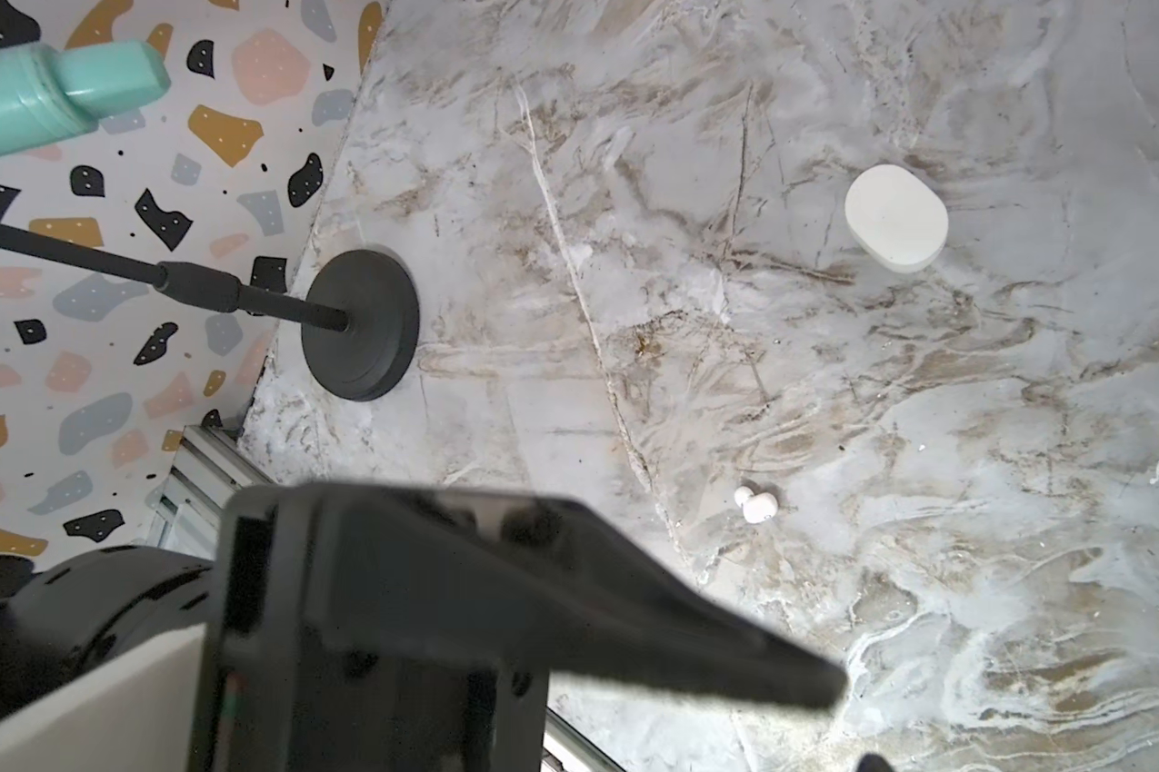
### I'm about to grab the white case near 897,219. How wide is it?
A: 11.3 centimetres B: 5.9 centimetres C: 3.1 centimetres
B: 5.9 centimetres

